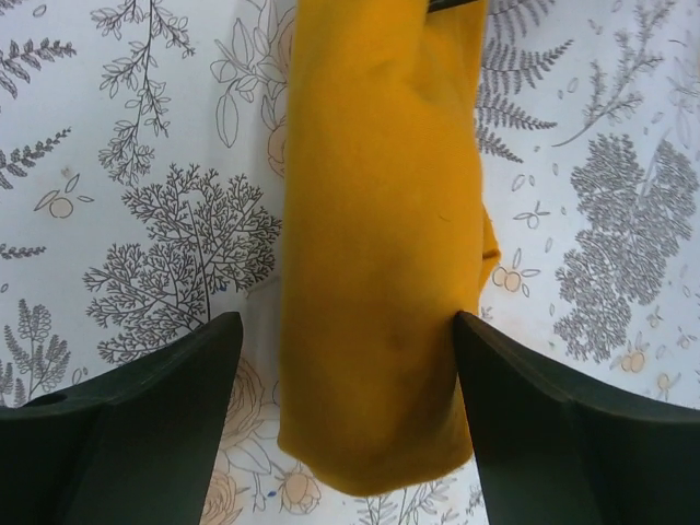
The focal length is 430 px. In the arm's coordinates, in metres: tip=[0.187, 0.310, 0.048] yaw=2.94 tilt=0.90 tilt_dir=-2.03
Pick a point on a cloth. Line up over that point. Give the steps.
Cloth: pixel (389, 248)
Going straight down, the gripper lands at: (346, 322)
Gap right in the image ≈ 0.006 m
Gap up in the image ≈ 0.025 m
Image right, in the arm's axes = (cos(yaw), sin(yaw)) = (cos(2.94), sin(2.94)) = (-0.980, 0.200)
Image up, in the arm's axes = (-sin(yaw), cos(yaw)) = (-0.200, -0.980)
Move = gap right × image right + gap up × image up = 0.006 × (-0.980, 0.200) + 0.025 × (-0.200, -0.980) = (-0.011, -0.023) m
Goal = tip + move = (0.187, 0.310) + (-0.011, -0.023) = (0.176, 0.287) m
Length of the move = √((-0.011)² + (-0.023)²) = 0.025 m
Lined up before the move (within 0.02 m)? 0.025 ≥ 0.02, so no
